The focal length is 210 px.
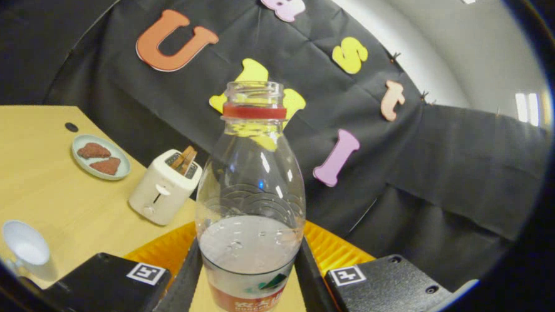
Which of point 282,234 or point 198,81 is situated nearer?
point 282,234

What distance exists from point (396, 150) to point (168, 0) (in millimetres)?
1584

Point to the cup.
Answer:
(25,250)

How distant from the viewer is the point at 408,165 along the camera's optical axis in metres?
1.07

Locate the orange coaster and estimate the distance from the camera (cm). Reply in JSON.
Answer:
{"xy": [169, 250], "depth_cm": 8.8}

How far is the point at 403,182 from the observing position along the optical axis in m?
1.04

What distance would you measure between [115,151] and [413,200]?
139.5 cm

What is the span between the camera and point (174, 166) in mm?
466

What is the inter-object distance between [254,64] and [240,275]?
0.88 metres

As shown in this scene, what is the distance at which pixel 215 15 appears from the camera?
69.5 centimetres

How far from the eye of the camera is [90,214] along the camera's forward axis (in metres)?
0.28

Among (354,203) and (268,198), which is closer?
(268,198)

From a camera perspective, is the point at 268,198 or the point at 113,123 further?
the point at 113,123

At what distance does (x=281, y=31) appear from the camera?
0.81 m

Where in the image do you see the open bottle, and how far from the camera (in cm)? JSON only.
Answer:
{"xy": [250, 203], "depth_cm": 8.7}

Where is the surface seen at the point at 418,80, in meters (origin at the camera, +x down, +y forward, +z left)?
(-0.657, 1.271, -1.188)

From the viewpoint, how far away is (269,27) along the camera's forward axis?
31.09 inches

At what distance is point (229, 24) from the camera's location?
2.381ft

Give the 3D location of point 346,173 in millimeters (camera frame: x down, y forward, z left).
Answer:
(109, 1027, -362)
